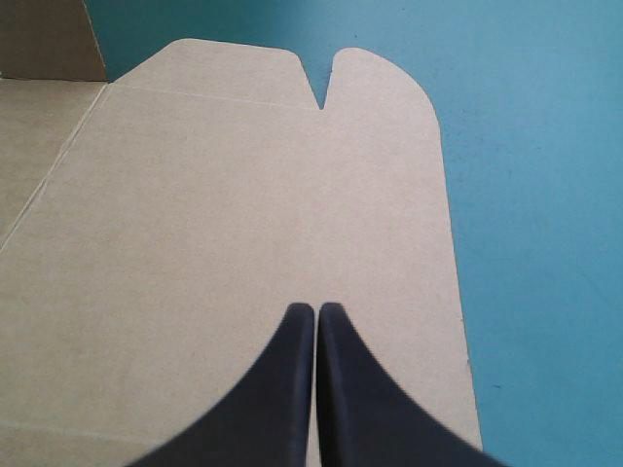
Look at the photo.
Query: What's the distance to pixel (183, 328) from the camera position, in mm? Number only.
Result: 270
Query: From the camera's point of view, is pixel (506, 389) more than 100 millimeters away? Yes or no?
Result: Yes
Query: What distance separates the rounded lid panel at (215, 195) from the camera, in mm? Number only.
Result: 339
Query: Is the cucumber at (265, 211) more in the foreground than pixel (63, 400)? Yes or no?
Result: Not in the image
